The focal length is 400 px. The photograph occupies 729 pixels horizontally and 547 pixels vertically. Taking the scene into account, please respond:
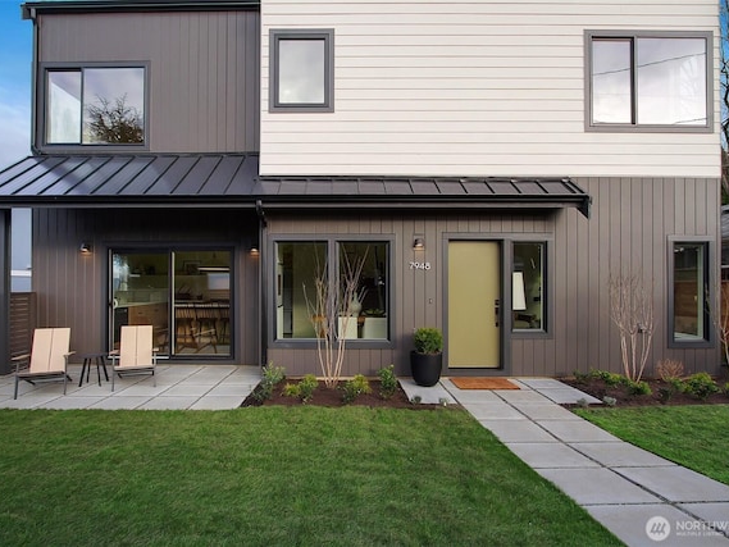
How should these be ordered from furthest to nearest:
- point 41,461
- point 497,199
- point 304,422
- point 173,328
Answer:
point 173,328
point 497,199
point 304,422
point 41,461

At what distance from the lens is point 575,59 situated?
6.44 metres

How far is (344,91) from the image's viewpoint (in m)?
6.42

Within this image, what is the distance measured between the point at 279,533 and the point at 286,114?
231 inches

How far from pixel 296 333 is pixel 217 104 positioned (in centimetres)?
464

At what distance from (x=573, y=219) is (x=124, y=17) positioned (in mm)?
8943

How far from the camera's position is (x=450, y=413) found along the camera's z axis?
4612 mm

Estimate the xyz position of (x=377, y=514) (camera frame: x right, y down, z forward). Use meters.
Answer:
(0.08, 1.58, 2.60)

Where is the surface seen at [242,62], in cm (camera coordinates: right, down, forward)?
(-232, -401, 743)

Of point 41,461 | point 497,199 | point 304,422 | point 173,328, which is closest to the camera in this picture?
point 41,461

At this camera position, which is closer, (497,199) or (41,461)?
(41,461)

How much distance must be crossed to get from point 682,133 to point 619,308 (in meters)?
3.09

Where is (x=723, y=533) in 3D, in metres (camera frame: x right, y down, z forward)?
(2.24, 1.63, 2.53)

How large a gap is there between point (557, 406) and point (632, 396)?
1175 mm

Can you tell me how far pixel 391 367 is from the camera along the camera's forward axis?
5947 millimetres

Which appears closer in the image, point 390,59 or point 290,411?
point 290,411

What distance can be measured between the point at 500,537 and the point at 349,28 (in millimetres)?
6921

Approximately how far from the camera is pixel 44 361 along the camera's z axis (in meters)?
5.54

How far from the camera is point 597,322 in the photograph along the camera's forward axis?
6441 millimetres

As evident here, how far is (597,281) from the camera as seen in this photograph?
21.2 ft

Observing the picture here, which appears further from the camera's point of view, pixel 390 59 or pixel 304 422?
pixel 390 59

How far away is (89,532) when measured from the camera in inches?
92.6

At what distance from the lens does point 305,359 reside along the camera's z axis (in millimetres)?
6252
